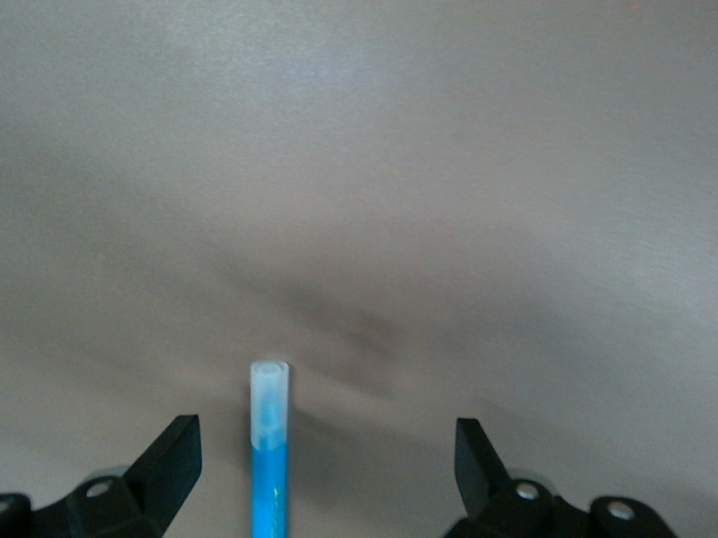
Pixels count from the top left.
the point at (553, 382) → the point at (164, 128) length (m): 0.188
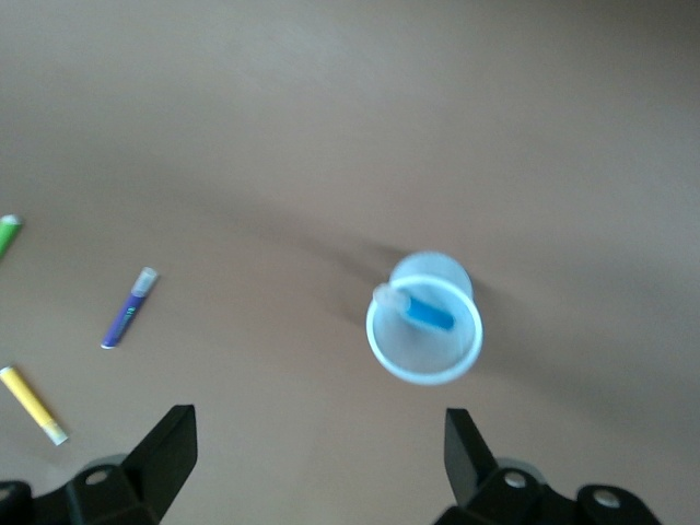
the point at (409, 164) → the point at (646, 22) length (m): 0.209
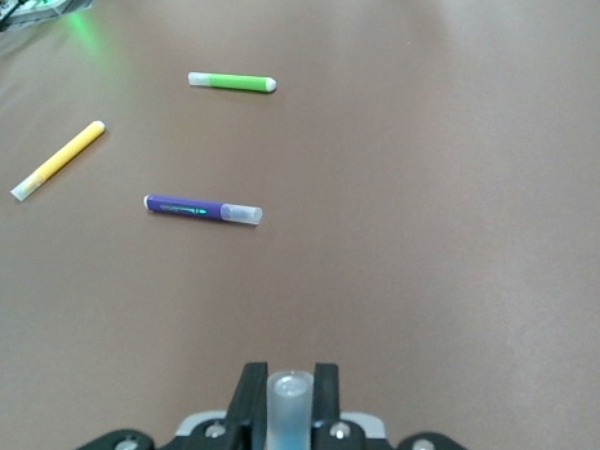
the point at (369, 173) → the point at (529, 369) length (m): 0.210
